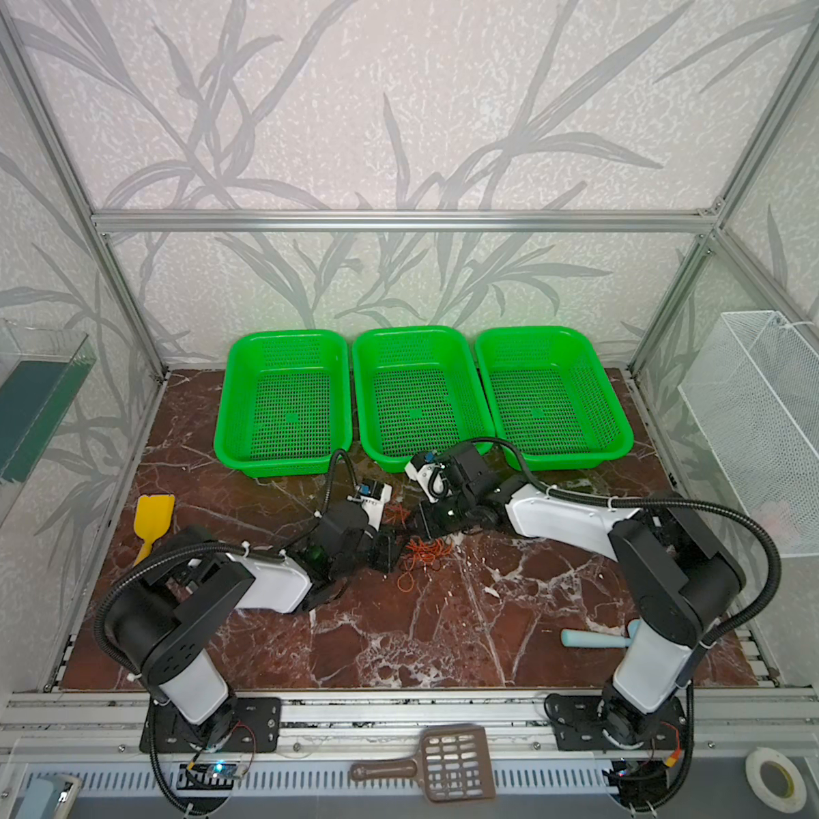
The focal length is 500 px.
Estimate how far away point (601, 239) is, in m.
1.027
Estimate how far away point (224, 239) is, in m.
1.012
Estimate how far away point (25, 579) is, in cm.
81.7
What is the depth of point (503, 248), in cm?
104.6
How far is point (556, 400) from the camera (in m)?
1.170
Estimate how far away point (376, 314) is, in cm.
116.8
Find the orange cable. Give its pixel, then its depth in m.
(446, 564), 0.920 m
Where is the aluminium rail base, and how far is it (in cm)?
(731, 726), 76.8 cm
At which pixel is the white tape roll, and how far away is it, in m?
(759, 755), 0.719 m
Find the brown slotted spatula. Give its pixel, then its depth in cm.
(453, 764), 72.5 cm
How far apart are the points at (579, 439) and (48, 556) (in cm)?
105.7
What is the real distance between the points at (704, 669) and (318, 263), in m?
1.011
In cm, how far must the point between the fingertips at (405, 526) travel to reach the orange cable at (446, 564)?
10.3
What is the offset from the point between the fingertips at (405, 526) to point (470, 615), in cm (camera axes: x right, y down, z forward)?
10.8, 14.1, -5.5
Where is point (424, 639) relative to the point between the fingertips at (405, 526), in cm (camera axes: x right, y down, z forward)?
2.7, 16.9, -8.2
